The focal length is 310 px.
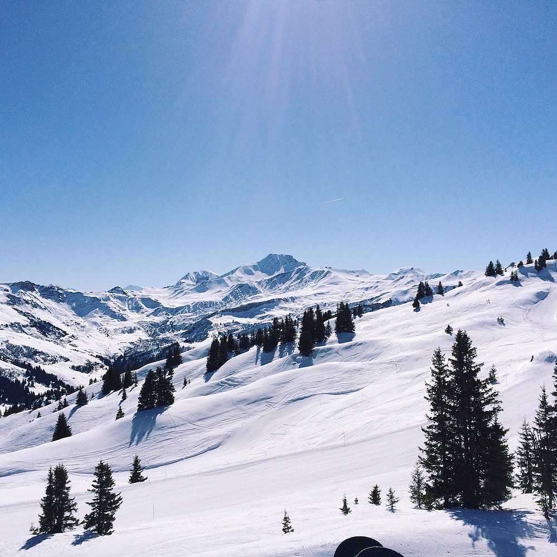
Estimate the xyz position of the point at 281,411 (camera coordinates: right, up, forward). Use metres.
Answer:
(0.38, -19.99, 46.00)

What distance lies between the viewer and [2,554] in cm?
1661

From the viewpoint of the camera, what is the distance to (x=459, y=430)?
13961mm

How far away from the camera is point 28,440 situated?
62.0m

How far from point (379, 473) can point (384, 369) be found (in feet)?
95.7

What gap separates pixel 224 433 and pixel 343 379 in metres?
20.7

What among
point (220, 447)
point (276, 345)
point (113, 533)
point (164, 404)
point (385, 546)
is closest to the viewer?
point (385, 546)

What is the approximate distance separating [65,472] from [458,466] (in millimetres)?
25253

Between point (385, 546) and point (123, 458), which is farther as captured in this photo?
point (123, 458)

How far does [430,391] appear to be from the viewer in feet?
50.8

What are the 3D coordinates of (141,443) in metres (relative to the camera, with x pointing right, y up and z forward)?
(-20.02, -24.08, 44.75)

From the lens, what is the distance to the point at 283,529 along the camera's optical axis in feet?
43.5

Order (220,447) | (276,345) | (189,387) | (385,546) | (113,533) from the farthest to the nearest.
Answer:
(276,345), (189,387), (220,447), (113,533), (385,546)

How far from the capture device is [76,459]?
43.5 meters

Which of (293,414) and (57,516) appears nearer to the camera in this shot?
(57,516)

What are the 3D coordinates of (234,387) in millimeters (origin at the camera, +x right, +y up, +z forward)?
(-8804, -21927, 61812)

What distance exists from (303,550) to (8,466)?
54.1 metres

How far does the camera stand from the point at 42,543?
17.0m

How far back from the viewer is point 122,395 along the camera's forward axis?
70.3 m

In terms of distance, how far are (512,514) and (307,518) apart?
9071mm

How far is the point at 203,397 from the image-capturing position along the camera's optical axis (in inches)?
2136

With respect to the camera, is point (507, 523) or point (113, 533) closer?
point (507, 523)

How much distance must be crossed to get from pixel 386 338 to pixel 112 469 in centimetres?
5371
